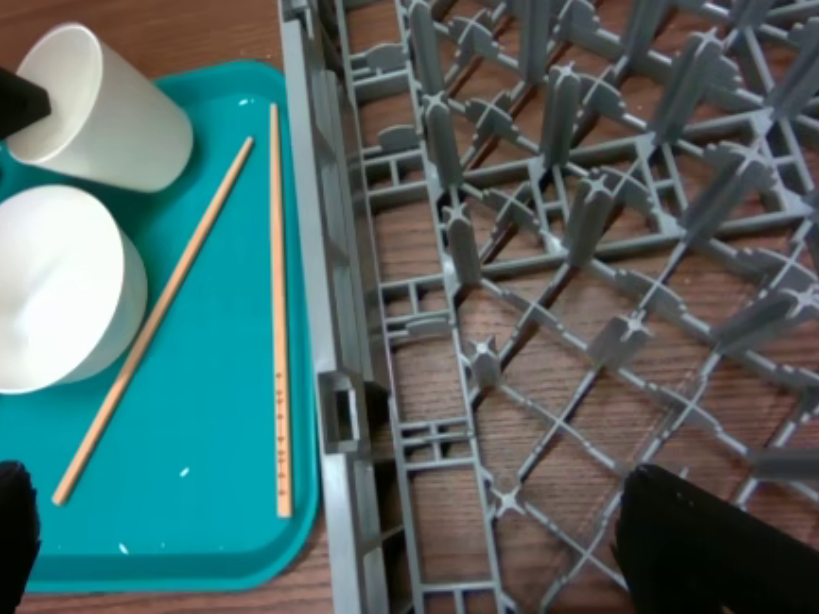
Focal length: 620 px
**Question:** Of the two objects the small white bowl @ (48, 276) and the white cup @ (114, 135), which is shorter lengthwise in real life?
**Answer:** The white cup

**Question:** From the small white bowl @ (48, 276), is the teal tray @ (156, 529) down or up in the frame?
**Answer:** Down

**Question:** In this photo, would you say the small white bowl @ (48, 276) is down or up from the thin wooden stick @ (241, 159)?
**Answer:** Down

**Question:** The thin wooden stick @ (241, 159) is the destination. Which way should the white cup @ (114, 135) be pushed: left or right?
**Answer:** Right

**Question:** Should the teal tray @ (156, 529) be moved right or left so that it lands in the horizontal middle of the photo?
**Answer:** Right

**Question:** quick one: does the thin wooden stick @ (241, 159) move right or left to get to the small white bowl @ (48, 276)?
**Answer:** Left

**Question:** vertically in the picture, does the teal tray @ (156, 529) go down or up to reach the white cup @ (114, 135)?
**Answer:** Up

